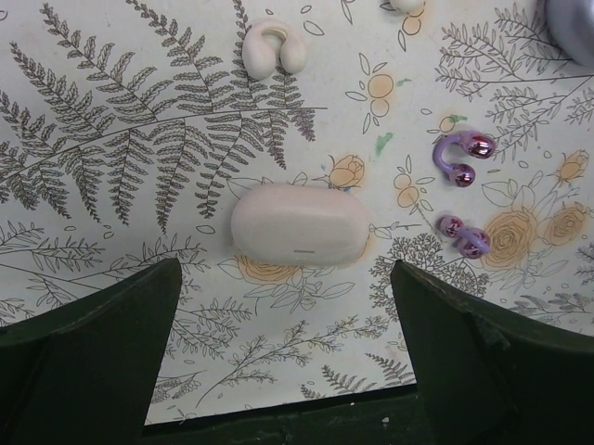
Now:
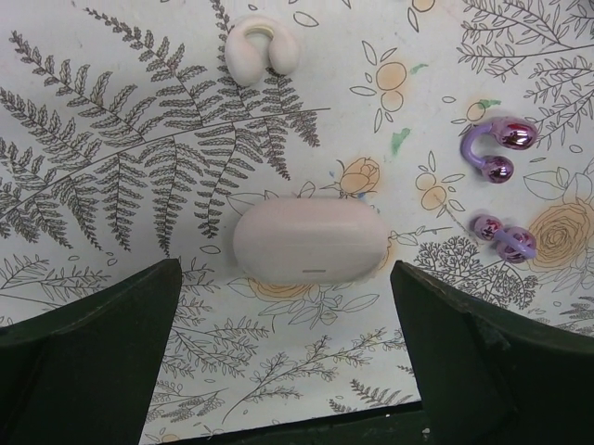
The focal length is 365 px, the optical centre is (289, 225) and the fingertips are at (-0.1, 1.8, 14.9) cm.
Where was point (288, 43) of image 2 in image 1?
[299, 46]
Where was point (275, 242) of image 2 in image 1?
[272, 222]
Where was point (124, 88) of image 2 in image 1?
[144, 69]
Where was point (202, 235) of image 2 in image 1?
[200, 214]
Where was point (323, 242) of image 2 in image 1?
[315, 225]
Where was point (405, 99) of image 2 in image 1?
[390, 107]
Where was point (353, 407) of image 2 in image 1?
[322, 393]
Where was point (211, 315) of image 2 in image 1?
[198, 295]
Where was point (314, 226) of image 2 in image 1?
[308, 210]
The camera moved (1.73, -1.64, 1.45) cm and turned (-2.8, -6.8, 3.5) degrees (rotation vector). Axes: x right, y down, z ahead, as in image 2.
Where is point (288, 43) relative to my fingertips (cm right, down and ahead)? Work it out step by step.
Match in image 1: (299, 46)
Lens distortion: small
Corrected for the turn = (299, 46) rotated by (2.8, 6.8, -3.5) degrees = (332, 20)
Disparity in x = 332 - 288 = 44 px
Pixels from centre = 332 - 289 = 43 px
Depth = (focal length * move right - pixels from centre * move ahead) / disparity = (365 * 1.73 - 43 * 1.45) / 44 = (631.45 - 62.35) / 44 = 569.1 / 44 = 12.9 cm
Right of the camera = (x - centre x) * depth / focal length = (288 - 289) * 12.9 / 365 = 0.0 cm
Down from the camera = (y - centre y) * depth / focal length = (43 - 225) * 12.9 / 365 = -6.4 cm
From the fingertips = (right, down, depth) - fingertips = (0.0, -6.4, 12.9) - (-0.1, 1.8, 14.9) = (0.1, -8.2, -2.0) cm
If I closed now, would that point be between the fingertips? no
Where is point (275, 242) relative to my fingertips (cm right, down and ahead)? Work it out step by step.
Match in image 1: (272, 222)
Lens distortion: small
Corrected for the turn = (272, 222) rotated by (2.8, 6.8, -3.5) degrees = (315, 204)
Disparity in x = 315 - 275 = 40 px
Pixels from centre = 315 - 289 = 26 px
Depth = (focal length * move right - pixels from centre * move ahead) / disparity = (365 * 1.73 - 26 * 1.45) / 40 = (631.45 - 37.7) / 40 = 593.75 / 40 = 14.8 cm
Right of the camera = (x - centre x) * depth / focal length = (275 - 289) * 14.8 / 365 = -0.6 cm
Down from the camera = (y - centre y) * depth / focal length = (242 - 225) * 14.8 / 365 = 0.7 cm
From the fingertips = (right, down, depth) - fingertips = (-0.6, 0.7, 14.8) - (-0.1, 1.8, 14.9) = (-0.5, -1.1, -0.1) cm
If I closed now, would that point be between the fingertips? maybe
